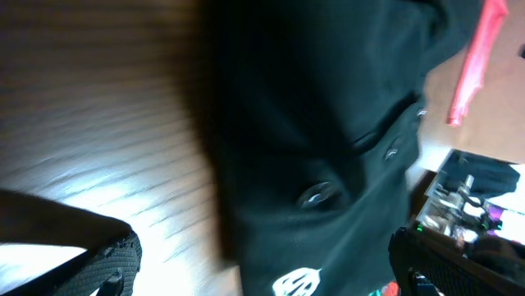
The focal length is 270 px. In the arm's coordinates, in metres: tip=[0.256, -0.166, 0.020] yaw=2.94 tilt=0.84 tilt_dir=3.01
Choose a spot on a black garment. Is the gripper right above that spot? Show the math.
Black garment: at (325, 62)
Where the gripper would land: (243, 231)
Error right in the image ≈ 0.023 m
Error up in the image ≈ 0.061 m
Image right, in the arm's axes = (cos(yaw), sin(yaw)) = (cos(2.94), sin(2.94)) = (-0.980, 0.200)
Image up, in the arm's axes = (-sin(yaw), cos(yaw)) = (-0.200, -0.980)
Move = error right × image right + error up × image up = 0.023 × (-0.980, 0.200) + 0.061 × (-0.200, -0.980) = (-0.035, -0.055) m
Target = tip + move = (0.256, -0.166) + (-0.035, -0.055) = (0.221, -0.221) m
Distance to move = √((-0.035)² + (-0.055)²) = 0.065 m
Lined up (within 0.02 m)? 0.065 ≥ 0.02, so no
